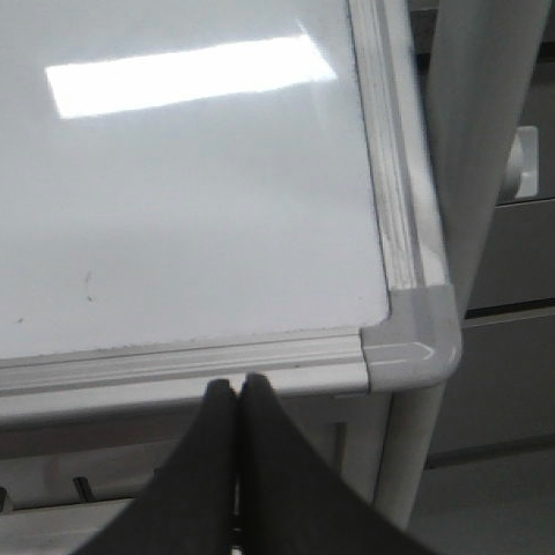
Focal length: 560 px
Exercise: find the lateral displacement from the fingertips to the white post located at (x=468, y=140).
Roughly 2.7in to the right.
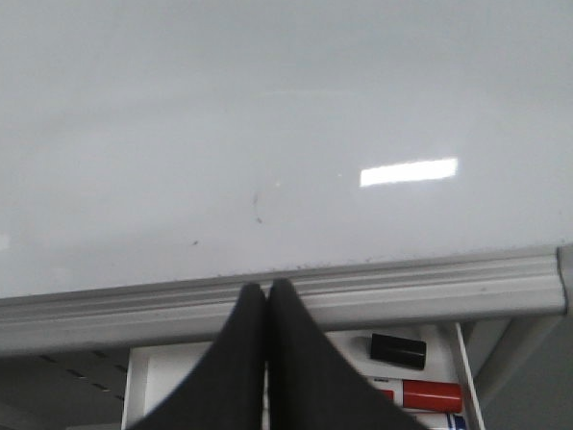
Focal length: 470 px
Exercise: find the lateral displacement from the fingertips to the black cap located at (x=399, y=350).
Roughly 3.1in to the right.
